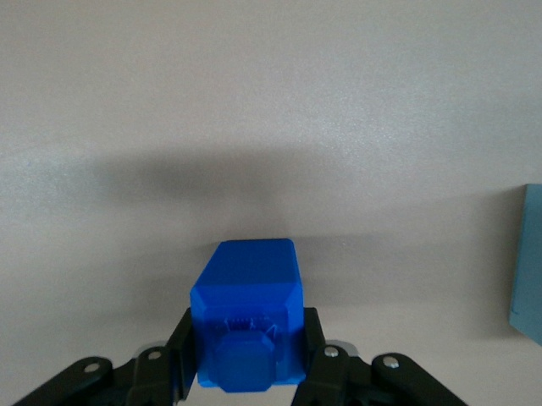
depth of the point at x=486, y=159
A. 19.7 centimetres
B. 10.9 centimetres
A
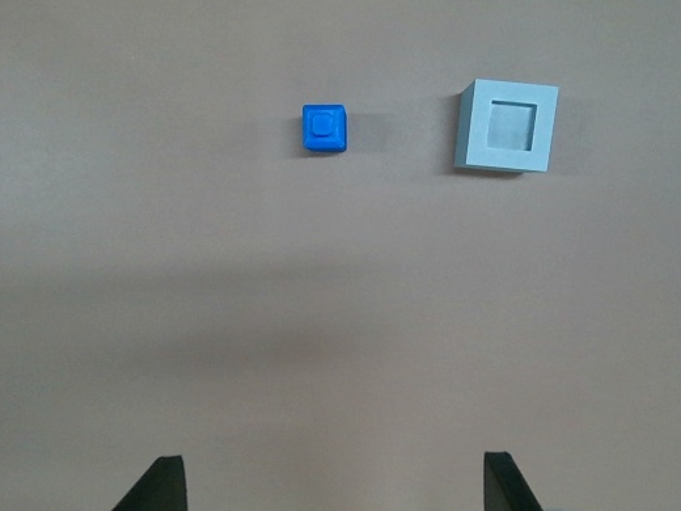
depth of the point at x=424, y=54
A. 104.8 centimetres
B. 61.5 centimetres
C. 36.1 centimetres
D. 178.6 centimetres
B
